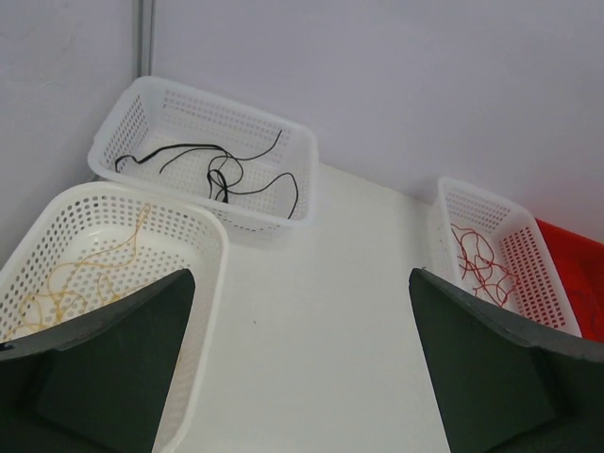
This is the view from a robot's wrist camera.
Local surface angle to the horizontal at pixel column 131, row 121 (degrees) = 81°
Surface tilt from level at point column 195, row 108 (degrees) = 72°
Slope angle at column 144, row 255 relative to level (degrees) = 1°
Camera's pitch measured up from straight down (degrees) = 43°
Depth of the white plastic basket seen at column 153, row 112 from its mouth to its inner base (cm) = 10 centimetres
